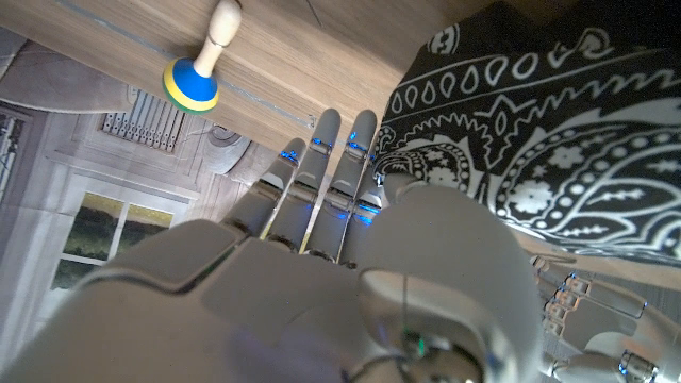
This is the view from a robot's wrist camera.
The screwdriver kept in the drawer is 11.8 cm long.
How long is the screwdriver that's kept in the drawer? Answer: The screwdriver in the drawer is 11.8 cm long.
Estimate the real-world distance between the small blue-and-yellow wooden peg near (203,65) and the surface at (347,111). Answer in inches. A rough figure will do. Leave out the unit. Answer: 6
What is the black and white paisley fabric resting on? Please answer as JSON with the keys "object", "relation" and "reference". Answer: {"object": "black and white paisley fabric", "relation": "on", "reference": "wooden table"}
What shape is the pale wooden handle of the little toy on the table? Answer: slim with a rounded tip
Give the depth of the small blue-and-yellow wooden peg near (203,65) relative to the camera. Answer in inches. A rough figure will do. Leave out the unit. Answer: 9
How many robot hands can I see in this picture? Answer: There are two robot hands.
